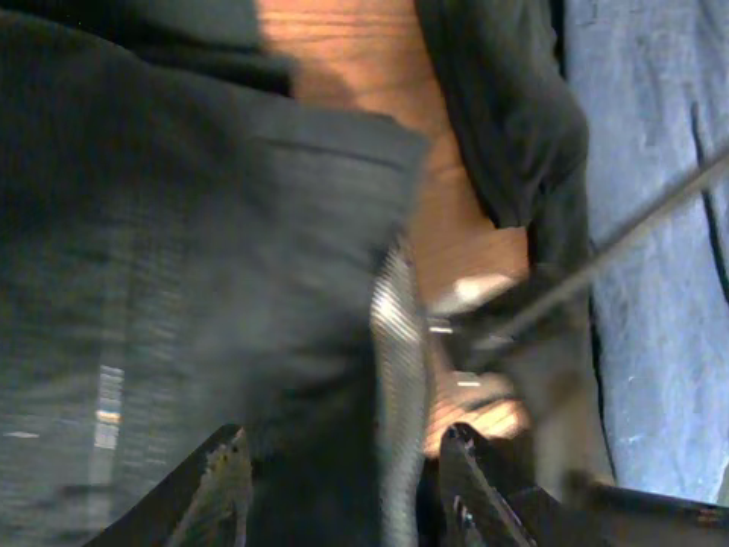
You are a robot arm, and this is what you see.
The estimated depth of the spot at pixel column 564, row 388 from the camera is 15.4 centimetres.
The z-distance from the camera to the spot at pixel column 479, row 266 is 29.8 centimetres.
The spot at pixel column 700, row 122 sits 41.8 centimetres from the camera.
A string stretched from the spot at pixel column 608, row 175 to the spot at pixel column 491, row 292 would measure 25.4 centimetres.
Between the spot at pixel column 700, row 122 and the spot at pixel column 479, row 266, the distance is 27.2 centimetres.
Judging by eye, the spot at pixel column 286, row 243 is 22.4 centimetres from the camera.
In the comparison between the spot at pixel column 608, row 175 and the spot at pixel column 491, row 292, the closer to the camera is the spot at pixel column 491, row 292.
The depth at the spot at pixel column 234, row 117 is 20.7 centimetres.
